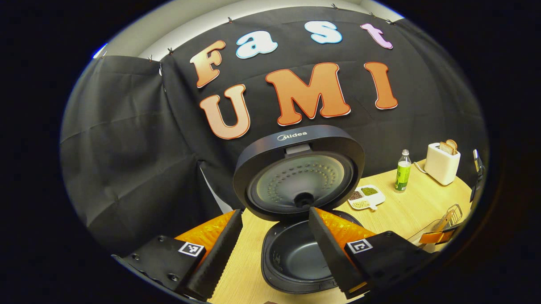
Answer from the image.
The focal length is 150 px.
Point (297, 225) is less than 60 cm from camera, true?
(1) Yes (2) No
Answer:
1
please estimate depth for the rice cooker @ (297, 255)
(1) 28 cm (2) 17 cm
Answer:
1
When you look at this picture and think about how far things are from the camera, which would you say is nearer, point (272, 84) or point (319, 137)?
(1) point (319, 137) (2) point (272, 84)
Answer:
1
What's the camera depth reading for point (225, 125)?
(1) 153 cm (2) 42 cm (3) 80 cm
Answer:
3
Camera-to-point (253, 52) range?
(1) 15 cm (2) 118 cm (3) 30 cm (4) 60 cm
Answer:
4
